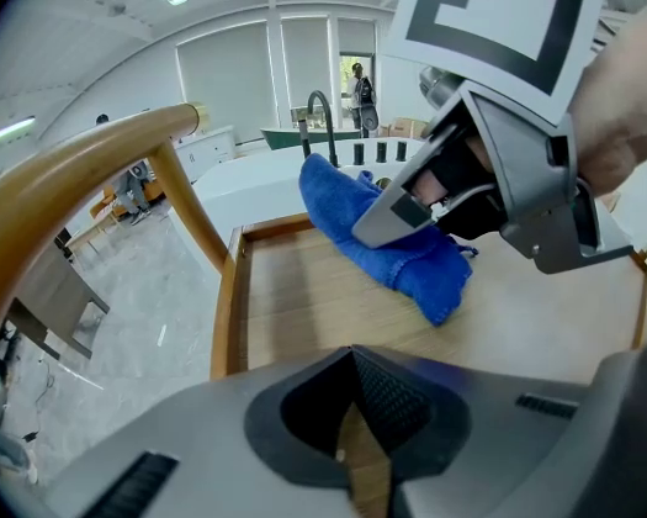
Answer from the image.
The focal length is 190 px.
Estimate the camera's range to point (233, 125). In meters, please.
The camera is 2.689m from point (233, 125).
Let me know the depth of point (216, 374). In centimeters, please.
Approximately 9.5cm.
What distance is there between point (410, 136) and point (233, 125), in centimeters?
It comes to 289.9cm.
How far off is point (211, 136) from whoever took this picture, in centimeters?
Roughly 230.3cm from the viewpoint.
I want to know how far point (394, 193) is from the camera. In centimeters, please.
It's 8.9cm away.
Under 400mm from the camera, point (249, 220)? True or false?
False.
